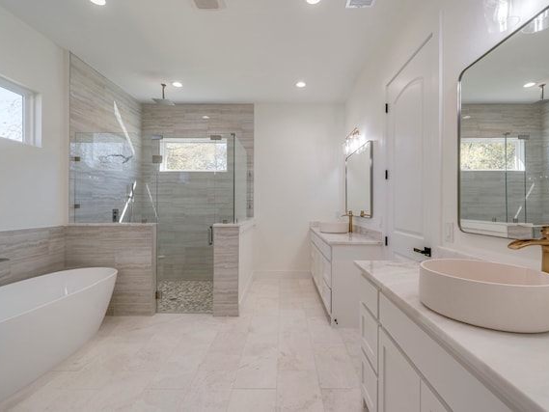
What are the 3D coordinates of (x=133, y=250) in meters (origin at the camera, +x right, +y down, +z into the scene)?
(-1.56, 0.49, 3.05)

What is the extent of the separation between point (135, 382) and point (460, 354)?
6.78 ft

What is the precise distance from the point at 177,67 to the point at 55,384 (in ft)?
10.6

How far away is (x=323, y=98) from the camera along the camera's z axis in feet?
13.7

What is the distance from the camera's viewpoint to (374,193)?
9.31 ft

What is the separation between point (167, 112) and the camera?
14.7 feet

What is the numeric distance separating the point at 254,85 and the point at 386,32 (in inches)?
71.6

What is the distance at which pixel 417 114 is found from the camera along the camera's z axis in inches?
75.6

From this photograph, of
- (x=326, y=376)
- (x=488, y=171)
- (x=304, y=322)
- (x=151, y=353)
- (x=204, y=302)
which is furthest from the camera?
(x=204, y=302)

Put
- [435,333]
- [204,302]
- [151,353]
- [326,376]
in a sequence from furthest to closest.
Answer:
1. [204,302]
2. [151,353]
3. [326,376]
4. [435,333]

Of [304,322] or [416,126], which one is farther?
[304,322]

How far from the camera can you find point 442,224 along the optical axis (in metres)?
1.60

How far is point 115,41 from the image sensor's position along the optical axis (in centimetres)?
284

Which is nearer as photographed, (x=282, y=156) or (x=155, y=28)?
(x=155, y=28)

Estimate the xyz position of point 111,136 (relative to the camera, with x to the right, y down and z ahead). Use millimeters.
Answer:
(-2184, -933, 3694)

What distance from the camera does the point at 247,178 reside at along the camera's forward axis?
13.9 ft

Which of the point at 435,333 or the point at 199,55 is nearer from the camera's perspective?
the point at 435,333

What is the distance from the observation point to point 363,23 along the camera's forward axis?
242 cm

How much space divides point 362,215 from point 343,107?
2091 millimetres

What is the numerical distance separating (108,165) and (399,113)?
3.53m

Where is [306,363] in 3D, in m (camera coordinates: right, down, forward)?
(0.25, 1.22, 2.07)

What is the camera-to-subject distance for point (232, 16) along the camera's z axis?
2378mm

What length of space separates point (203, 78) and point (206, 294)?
110 inches
